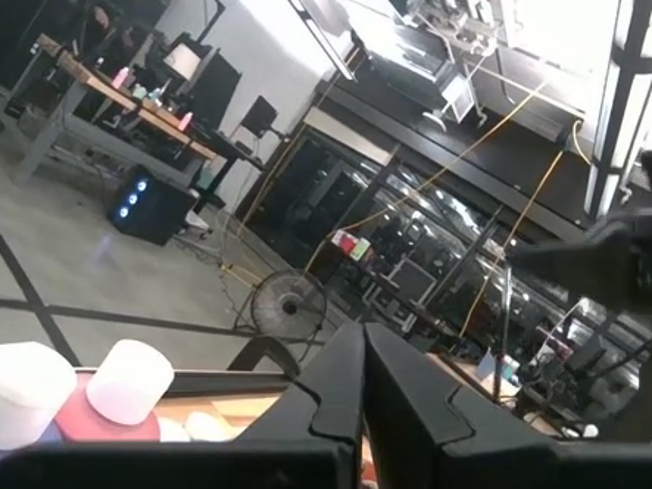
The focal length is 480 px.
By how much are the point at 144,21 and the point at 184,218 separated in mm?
1575

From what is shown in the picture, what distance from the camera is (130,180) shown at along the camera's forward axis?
338.8 centimetres

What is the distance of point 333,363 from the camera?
0.081m

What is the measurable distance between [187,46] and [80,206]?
4.598ft

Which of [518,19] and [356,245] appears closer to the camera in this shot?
[518,19]

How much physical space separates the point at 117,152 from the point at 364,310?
235.9 centimetres

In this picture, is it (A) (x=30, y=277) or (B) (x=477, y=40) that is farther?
(B) (x=477, y=40)

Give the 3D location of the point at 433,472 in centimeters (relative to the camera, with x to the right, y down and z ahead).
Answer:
(1.4, 3.1, 6.3)

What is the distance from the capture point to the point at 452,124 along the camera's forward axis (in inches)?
180.17

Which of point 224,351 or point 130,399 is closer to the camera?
point 130,399

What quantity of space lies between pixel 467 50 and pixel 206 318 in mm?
2697

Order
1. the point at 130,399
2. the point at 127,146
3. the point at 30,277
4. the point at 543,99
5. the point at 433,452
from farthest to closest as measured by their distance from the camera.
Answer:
the point at 543,99, the point at 127,146, the point at 30,277, the point at 130,399, the point at 433,452

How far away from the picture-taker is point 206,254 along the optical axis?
13.488 ft

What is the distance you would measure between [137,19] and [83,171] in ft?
4.066

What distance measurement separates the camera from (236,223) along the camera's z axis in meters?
5.028

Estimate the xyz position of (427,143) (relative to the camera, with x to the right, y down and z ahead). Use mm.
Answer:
(977, -970, 4620)

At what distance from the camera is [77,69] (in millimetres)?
2840

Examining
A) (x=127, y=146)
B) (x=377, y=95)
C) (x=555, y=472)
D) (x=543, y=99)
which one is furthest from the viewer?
(x=377, y=95)

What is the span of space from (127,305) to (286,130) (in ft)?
10.007

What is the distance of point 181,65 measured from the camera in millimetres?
3535

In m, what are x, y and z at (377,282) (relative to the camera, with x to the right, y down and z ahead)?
(0.442, 0.326, 4.119)

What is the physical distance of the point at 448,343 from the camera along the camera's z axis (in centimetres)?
370.6

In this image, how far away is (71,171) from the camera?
145.16 inches
